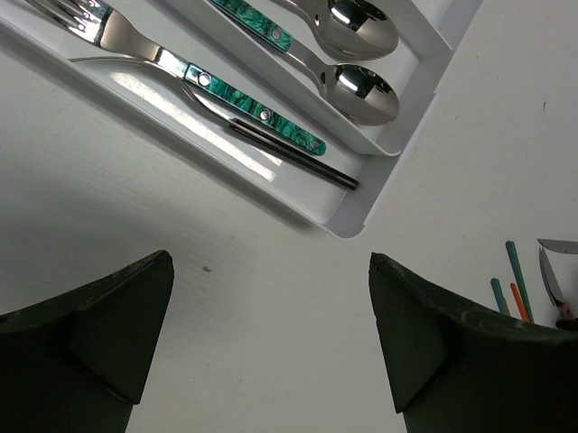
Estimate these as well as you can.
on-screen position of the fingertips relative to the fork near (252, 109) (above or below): below
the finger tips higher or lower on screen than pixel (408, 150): lower
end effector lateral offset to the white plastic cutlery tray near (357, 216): 6.2 cm to the right
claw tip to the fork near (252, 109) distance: 12.8 cm
